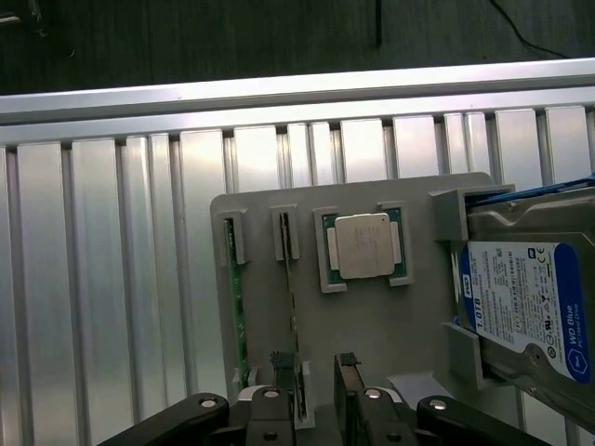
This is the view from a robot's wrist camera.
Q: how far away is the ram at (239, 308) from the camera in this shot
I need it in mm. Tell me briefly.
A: From the viewpoint of this photo, the ram at (239, 308) is 242 millimetres away.
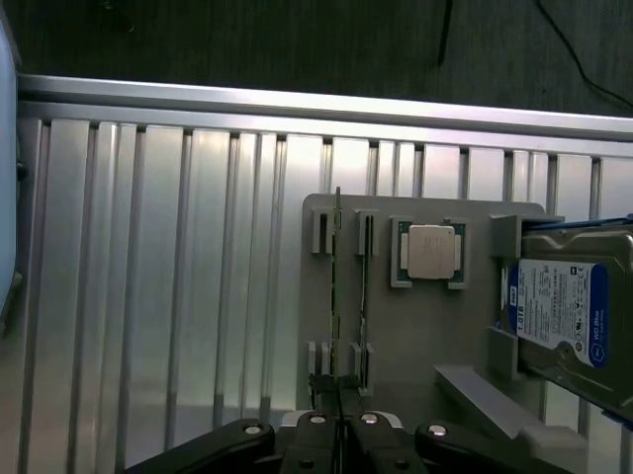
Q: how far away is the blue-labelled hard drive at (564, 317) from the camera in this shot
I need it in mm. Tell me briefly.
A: From the viewpoint of this photo, the blue-labelled hard drive at (564, 317) is 245 millimetres away.
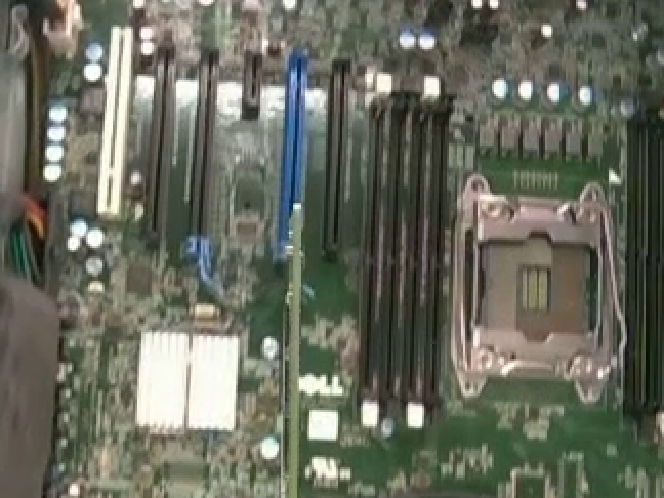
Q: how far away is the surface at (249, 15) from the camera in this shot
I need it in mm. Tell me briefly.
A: From the viewpoint of this photo, the surface at (249, 15) is 394 millimetres away.
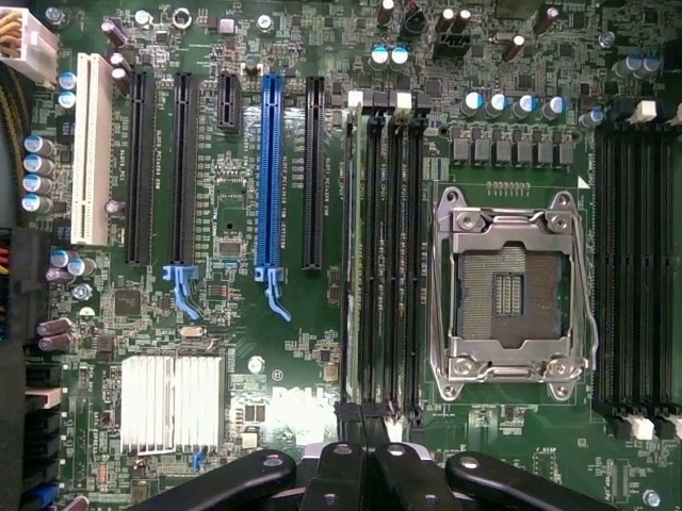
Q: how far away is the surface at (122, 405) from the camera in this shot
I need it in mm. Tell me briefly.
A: From the viewpoint of this photo, the surface at (122, 405) is 187 millimetres away.
